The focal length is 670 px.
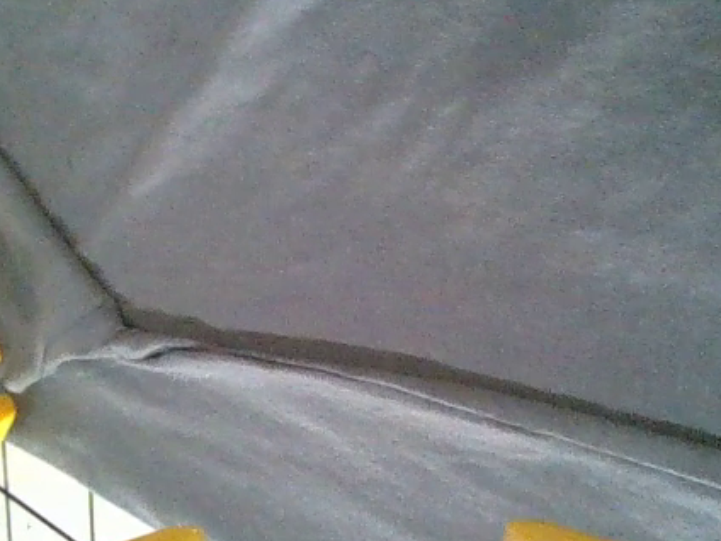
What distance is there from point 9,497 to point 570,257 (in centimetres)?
38.9

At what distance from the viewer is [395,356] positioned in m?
0.214

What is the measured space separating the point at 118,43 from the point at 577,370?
228 millimetres

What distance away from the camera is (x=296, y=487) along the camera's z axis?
24.6 centimetres

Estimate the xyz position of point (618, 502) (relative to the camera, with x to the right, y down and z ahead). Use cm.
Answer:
(6.8, 6.1, 17.5)

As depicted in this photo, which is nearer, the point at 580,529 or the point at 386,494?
the point at 580,529

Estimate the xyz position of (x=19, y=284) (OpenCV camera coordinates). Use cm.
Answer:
(-18.1, 0.8, 35.0)

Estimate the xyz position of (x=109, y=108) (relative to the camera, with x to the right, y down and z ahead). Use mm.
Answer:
(-110, -71, 294)

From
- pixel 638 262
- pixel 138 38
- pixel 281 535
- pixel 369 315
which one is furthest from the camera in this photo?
pixel 138 38

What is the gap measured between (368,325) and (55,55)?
0.700ft

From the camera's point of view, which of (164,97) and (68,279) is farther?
(68,279)

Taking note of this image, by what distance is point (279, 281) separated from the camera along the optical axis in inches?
9.45

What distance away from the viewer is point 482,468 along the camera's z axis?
0.198 metres

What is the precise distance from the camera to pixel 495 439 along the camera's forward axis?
0.195 meters

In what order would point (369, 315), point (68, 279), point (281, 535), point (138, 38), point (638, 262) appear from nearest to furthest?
point (638, 262)
point (369, 315)
point (281, 535)
point (138, 38)
point (68, 279)

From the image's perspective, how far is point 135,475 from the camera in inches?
12.31

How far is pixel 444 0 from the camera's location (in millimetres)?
193

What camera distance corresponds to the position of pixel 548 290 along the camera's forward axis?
0.181 meters

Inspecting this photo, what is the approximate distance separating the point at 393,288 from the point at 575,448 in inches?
2.80

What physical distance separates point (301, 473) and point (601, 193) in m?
0.145

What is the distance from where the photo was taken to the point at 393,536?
0.221m

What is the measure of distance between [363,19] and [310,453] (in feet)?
0.483

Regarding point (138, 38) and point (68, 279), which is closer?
point (138, 38)
